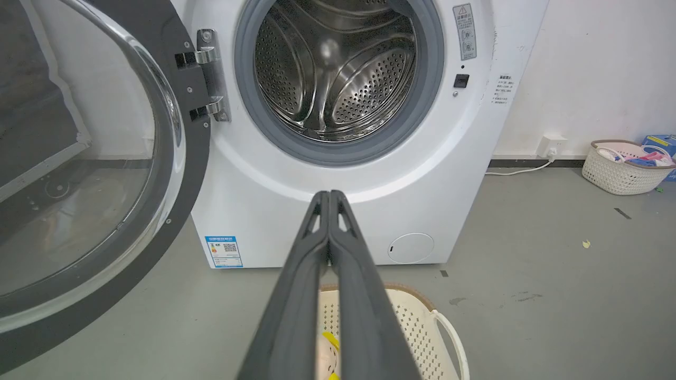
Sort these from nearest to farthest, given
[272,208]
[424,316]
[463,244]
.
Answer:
1. [424,316]
2. [272,208]
3. [463,244]

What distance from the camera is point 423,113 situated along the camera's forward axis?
1.496ft

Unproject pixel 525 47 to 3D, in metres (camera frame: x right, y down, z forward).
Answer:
(0.299, -0.215, 0.383)

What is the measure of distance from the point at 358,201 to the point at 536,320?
19.89 inches

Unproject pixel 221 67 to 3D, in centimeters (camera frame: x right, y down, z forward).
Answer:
(-17.4, -18.4, 40.0)

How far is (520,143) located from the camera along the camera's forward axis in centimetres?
108.1

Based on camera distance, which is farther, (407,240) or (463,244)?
(463,244)

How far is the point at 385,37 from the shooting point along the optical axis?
70.8 centimetres

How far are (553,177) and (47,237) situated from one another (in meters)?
1.517

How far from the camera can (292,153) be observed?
49.3cm

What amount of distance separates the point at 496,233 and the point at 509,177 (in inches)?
16.25

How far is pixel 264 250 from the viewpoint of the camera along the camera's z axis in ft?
1.988

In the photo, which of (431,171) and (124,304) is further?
(124,304)

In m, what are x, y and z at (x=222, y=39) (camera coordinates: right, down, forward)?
(-0.166, -0.220, 0.382)

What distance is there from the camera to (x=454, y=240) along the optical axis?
0.620 metres

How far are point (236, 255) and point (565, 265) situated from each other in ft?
2.937

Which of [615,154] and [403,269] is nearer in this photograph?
[403,269]

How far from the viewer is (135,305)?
0.587 meters

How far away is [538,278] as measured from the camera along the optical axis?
665 millimetres

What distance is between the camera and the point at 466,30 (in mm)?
384

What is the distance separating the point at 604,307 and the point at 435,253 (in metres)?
0.436

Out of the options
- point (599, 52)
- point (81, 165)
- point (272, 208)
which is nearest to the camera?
point (81, 165)

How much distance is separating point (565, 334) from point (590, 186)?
32.01 inches
